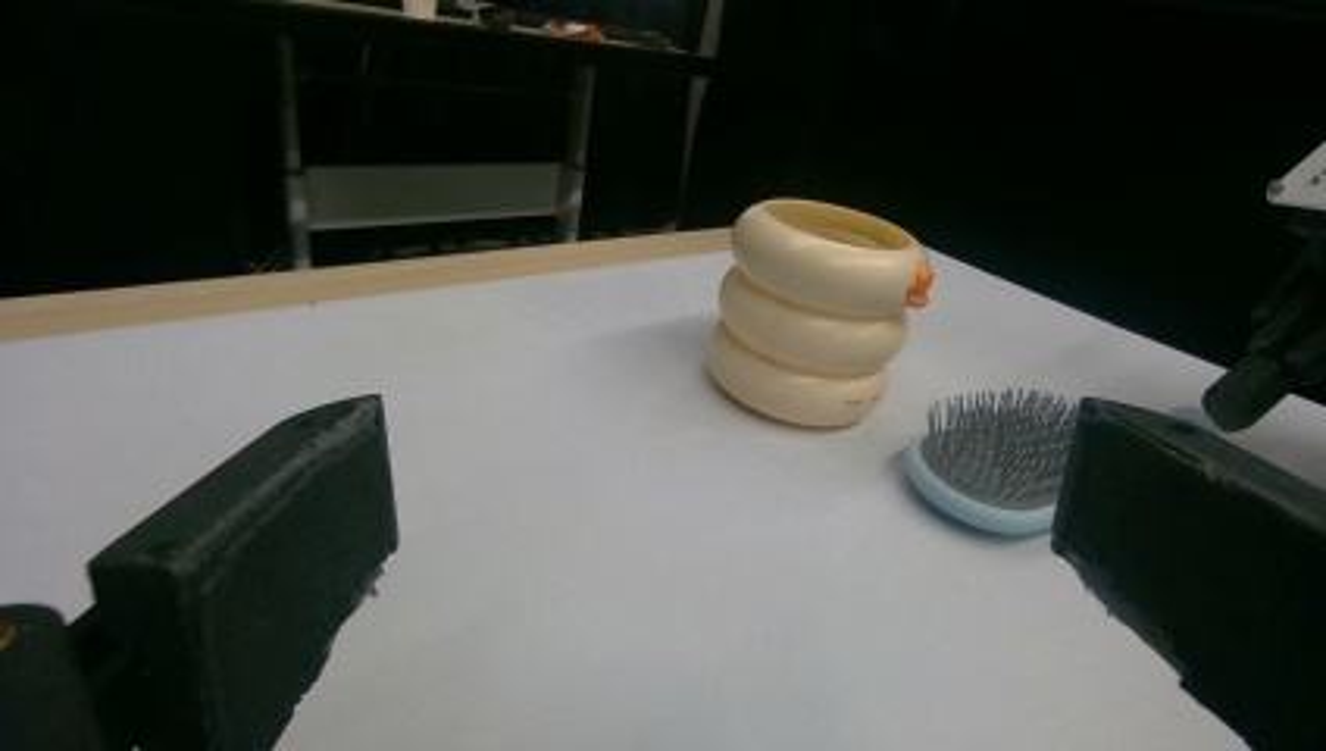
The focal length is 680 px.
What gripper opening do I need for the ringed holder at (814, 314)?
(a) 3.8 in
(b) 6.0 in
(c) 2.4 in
(a) 3.8 in
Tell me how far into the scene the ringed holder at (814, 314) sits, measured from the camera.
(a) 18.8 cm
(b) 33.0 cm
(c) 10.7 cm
(b) 33.0 cm
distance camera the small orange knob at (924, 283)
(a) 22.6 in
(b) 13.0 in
(b) 13.0 in
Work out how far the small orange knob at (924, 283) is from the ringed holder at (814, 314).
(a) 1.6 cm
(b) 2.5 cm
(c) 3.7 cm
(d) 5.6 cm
(d) 5.6 cm
